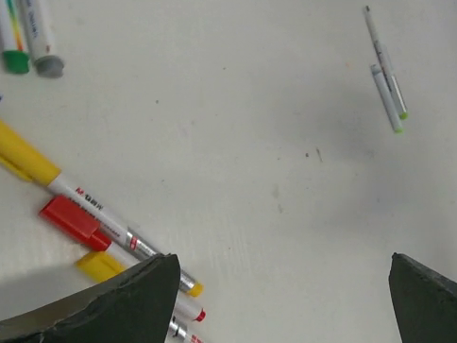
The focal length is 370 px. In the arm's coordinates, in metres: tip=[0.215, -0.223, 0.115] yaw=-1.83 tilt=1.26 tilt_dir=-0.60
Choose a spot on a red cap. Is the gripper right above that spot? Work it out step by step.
Red cap: pixel (75, 222)
Going straight down, the gripper lands at: (164, 274)
Gap right in the image ~ -0.054 m
Gap up in the image ~ 0.020 m
Image right, in the arm's axes = (cos(yaw), sin(yaw)) = (cos(-1.83), sin(-1.83)) = (-0.256, -0.967)
Image up, in the arm's axes = (-sin(yaw), cos(yaw)) = (0.967, -0.256)
Move = gap right * image right + gap up * image up = -0.054 * (-0.256, -0.967) + 0.020 * (0.967, -0.256) = (0.033, 0.047) m
New position = tip + move = (0.215, -0.223) + (0.033, 0.047) = (0.248, -0.176) m
Distance to move = sqrt(0.033**2 + 0.047**2) = 0.057 m
Lined up (within 0.02 m)? 0.057 >= 0.02, so no
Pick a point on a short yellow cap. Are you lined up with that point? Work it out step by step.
Short yellow cap: pixel (100, 265)
Going straight down, the gripper lands at: (164, 274)
Gap right in the image ~ -0.040 m
Gap up in the image ~ 0.001 m
Image right, in the arm's axes = (cos(yaw), sin(yaw)) = (cos(-1.83), sin(-1.83)) = (-0.256, -0.967)
Image up, in the arm's axes = (-sin(yaw), cos(yaw)) = (0.967, -0.256)
Move = gap right * image right + gap up * image up = -0.040 * (-0.256, -0.967) + 0.001 * (0.967, -0.256) = (0.011, 0.038) m
New position = tip + move = (0.215, -0.223) + (0.011, 0.038) = (0.226, -0.185) m
Distance to move = sqrt(0.011**2 + 0.038**2) = 0.040 m
Lined up (within 0.02 m)? 0.040 >= 0.02, so no
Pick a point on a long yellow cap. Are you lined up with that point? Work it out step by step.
Long yellow cap: pixel (17, 147)
Going straight down, the gripper lands at: (164, 274)
Gap right in the image ~ -0.082 m
Gap up in the image ~ 0.051 m
Image right, in the arm's axes = (cos(yaw), sin(yaw)) = (cos(-1.83), sin(-1.83)) = (-0.256, -0.967)
Image up, in the arm's axes = (-sin(yaw), cos(yaw)) = (0.967, -0.256)
Move = gap right * image right + gap up * image up = -0.082 * (-0.256, -0.967) + 0.051 * (0.967, -0.256) = (0.070, 0.066) m
New position = tip + move = (0.215, -0.223) + (0.070, 0.066) = (0.285, -0.157) m
Distance to move = sqrt(0.070**2 + 0.066**2) = 0.096 m
Lined up (within 0.02 m)? 0.096 >= 0.02, so no
